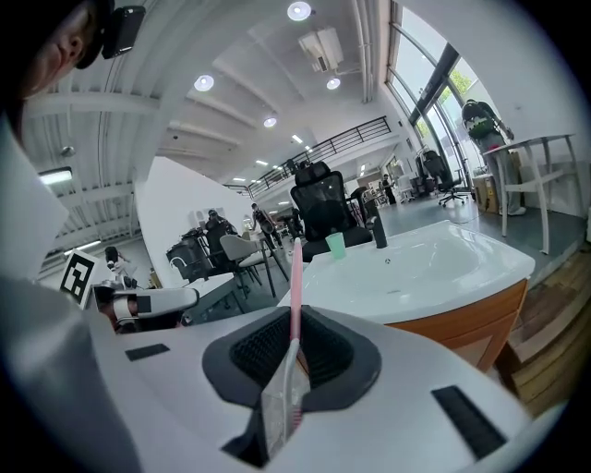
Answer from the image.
1. The spot at pixel column 409, row 189 closer than 8.8 m to the lens?
Yes
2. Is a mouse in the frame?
No
3. Which object, the spot at pixel column 172, row 242 or the spot at pixel column 213, row 235, has more distance to the camera?
Comparing the spot at pixel column 213, row 235 and the spot at pixel column 172, row 242, the more distant object is the spot at pixel column 172, row 242.
4. Give the pixel coordinates of a dark tap.
column 379, row 231
5. Estimate the distance between the camera and the green cup.
The distance between the lens and the green cup is 0.51 m.
6. Where in the image do you see a black office chair, and how far from the camera (in m)?
column 318, row 208, 1.25 m
